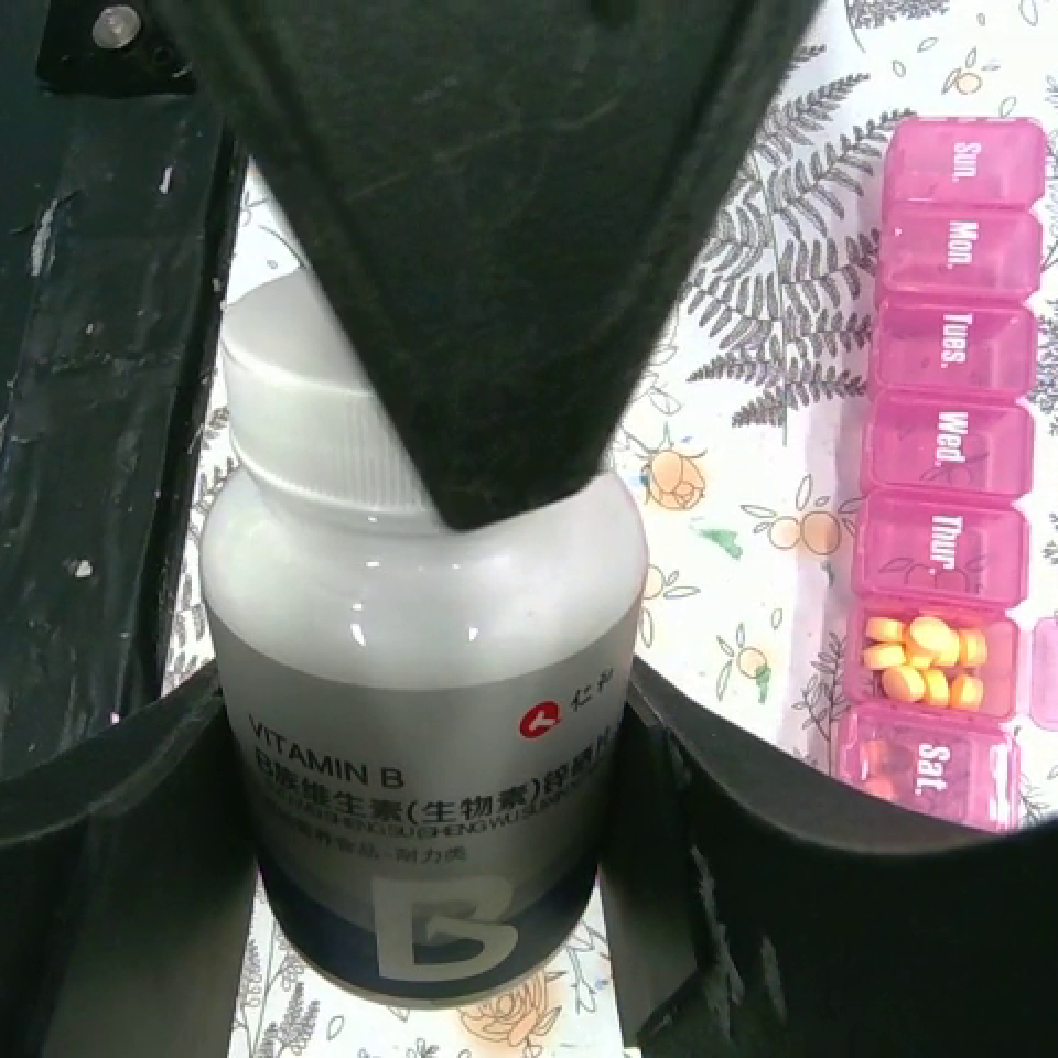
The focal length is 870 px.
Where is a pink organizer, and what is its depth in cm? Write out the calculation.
Location: (951, 770)
Edge pixels: (841, 742), (1016, 785)
Size in pixels = sqrt((1016 - 841)**2 + (785 - 742)**2) = 180 px
Actual size ~ 4.4 cm
Depth = focal length * actual size / size in pixels = 870 * 4.4 / 180 = 21.3 cm
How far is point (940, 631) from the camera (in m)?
0.221
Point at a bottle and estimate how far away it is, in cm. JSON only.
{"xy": [422, 673], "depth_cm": 7.9}
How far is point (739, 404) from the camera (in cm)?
26.1
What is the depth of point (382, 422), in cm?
7.1
